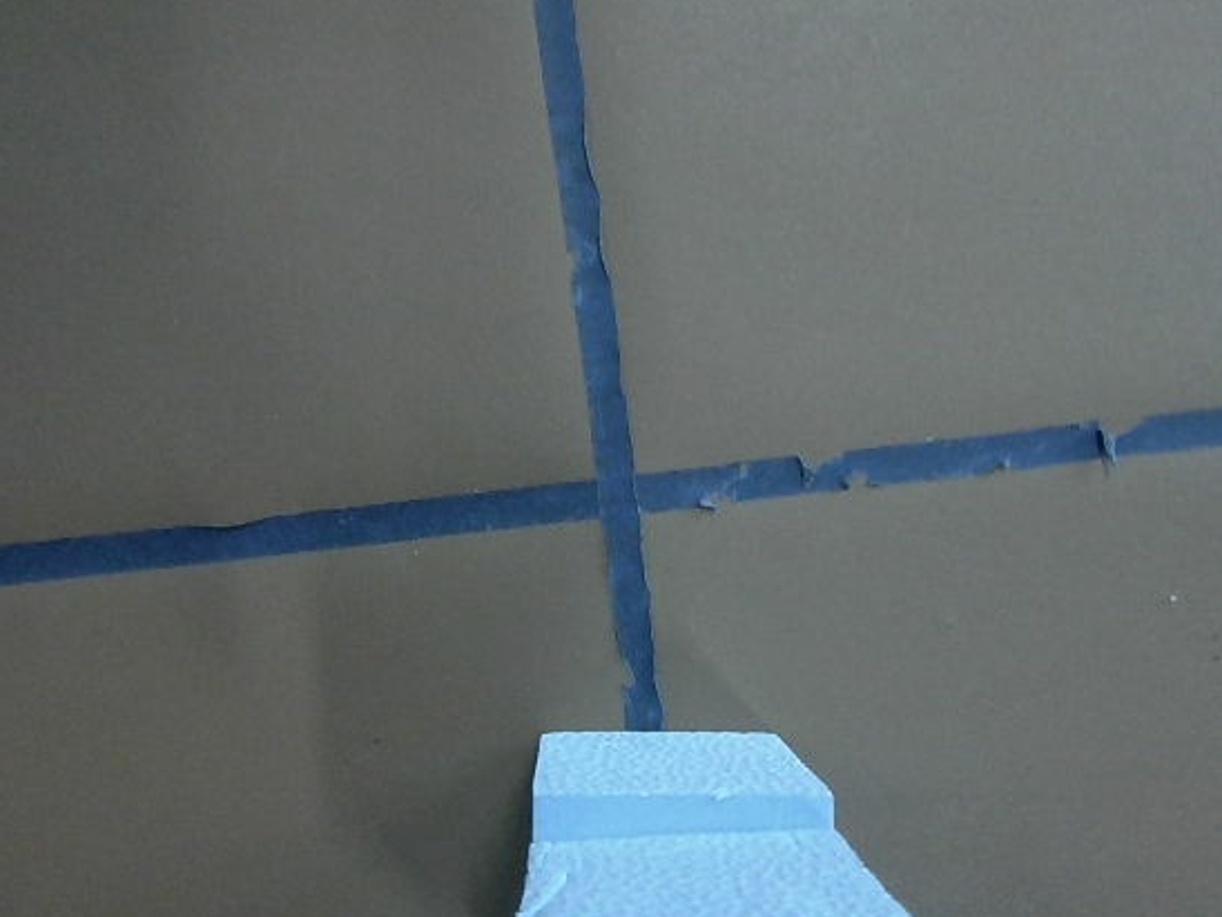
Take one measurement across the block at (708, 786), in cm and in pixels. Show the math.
Actual span ~ 6.4 cm
Edges: (534, 786), (826, 786)
Span in the image = 826 - 534 = 292 px
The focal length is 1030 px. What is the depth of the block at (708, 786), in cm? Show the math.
Depth = focal length * actual span / span in the image = 1030 * 6.4 / 292 = 22.6 cm
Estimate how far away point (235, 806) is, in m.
0.256
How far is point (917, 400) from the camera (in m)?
0.272
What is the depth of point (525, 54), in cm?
26.5
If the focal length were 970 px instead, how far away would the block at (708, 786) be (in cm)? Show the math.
Depth = focal length * actual span / span in the image = 970 * 6.4 / 292 = 21.3 cm
